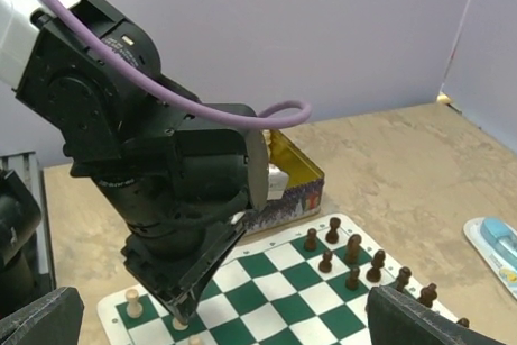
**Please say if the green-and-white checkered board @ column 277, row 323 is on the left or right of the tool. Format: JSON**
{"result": "right"}

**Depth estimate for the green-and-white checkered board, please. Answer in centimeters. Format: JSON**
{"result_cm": 51}

